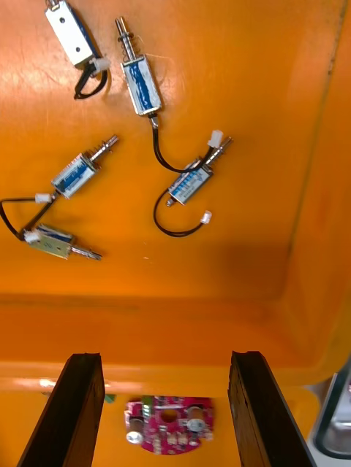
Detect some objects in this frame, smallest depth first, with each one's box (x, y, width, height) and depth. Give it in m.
orange plastic bin: [0, 0, 351, 467]; 0.232 m
red circuit board: [124, 396, 90, 59]; 0.298 m

